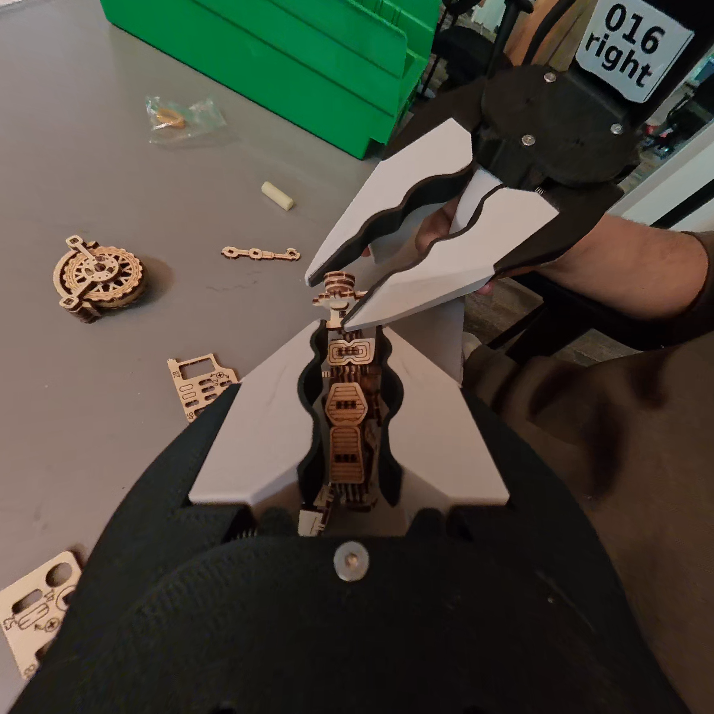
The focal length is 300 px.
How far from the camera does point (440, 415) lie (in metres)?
0.084

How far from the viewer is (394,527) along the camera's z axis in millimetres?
158

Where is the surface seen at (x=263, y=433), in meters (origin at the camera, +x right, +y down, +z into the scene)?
(-0.025, 0.020, 0.079)

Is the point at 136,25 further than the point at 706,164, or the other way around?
the point at 706,164

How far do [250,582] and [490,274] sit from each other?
4.90 inches

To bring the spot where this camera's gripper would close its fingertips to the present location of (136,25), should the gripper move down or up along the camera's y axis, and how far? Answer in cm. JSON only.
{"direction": "up", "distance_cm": 28.8}

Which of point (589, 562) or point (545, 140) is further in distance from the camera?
point (545, 140)

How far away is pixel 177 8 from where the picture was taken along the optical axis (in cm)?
25.3

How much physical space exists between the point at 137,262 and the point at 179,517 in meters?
0.153

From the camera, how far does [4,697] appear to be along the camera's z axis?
9.5 cm

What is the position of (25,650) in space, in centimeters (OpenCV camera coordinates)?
(-10.9, 9.7, 9.8)

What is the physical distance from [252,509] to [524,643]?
0.050m

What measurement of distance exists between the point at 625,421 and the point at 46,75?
1.528 ft

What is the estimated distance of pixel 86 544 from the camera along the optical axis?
0.384 ft

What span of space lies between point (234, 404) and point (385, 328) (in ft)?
0.222

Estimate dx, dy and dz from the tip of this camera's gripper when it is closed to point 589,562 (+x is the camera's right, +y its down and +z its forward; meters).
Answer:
(0.042, 0.051, -0.099)

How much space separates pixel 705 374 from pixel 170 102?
1.402 feet

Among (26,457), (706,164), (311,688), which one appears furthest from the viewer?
(706,164)

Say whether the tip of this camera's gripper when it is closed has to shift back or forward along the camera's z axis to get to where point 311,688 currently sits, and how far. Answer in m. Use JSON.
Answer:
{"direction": "back", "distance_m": 0.115}

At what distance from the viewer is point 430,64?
2.235 m

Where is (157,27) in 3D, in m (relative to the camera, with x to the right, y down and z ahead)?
(-0.180, -0.296, 0.269)

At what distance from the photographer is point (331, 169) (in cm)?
29.0

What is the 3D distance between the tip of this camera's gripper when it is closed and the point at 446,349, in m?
0.104

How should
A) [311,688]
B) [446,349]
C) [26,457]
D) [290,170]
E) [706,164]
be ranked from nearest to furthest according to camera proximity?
[311,688] < [26,457] < [446,349] < [290,170] < [706,164]

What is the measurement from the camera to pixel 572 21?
256.4 cm

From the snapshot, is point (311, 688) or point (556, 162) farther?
point (556, 162)

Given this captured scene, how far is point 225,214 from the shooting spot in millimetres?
219
